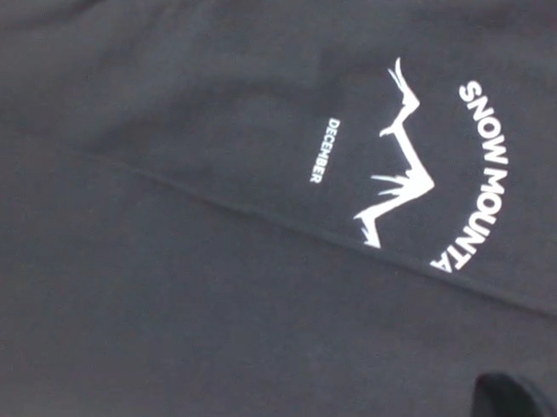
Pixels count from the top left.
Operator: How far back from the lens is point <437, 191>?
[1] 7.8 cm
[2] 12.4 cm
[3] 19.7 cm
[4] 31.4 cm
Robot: 4
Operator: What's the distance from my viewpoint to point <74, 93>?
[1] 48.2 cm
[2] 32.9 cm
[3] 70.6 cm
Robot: 2
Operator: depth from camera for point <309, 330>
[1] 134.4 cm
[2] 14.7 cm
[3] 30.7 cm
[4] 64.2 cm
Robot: 3
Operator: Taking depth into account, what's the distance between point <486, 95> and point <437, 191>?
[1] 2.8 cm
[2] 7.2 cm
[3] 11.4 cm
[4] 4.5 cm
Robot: 4
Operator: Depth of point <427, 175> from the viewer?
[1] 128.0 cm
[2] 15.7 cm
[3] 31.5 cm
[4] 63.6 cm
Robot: 3
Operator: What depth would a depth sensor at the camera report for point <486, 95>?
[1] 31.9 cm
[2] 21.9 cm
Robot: 1
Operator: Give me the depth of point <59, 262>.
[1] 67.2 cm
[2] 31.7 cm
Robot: 2
